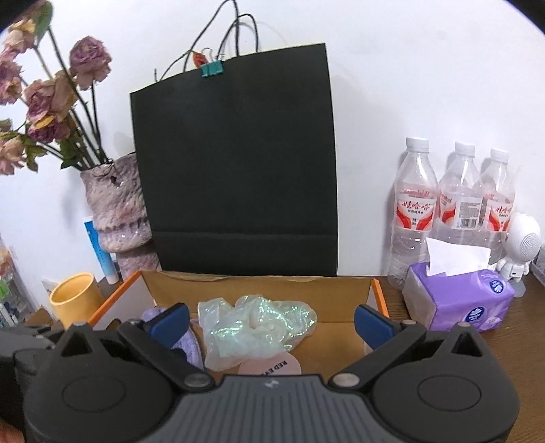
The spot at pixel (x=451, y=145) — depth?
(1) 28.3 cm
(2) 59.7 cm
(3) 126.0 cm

1

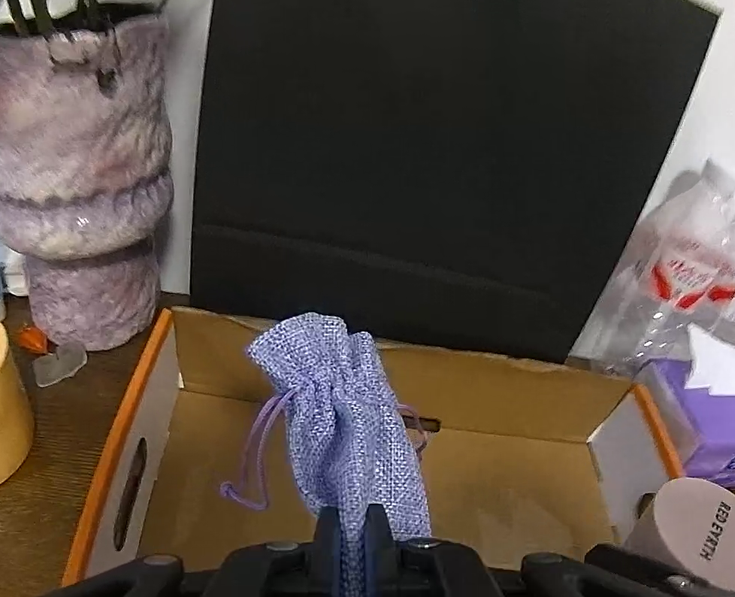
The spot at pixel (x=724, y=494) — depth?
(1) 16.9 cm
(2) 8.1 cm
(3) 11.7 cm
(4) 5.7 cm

1

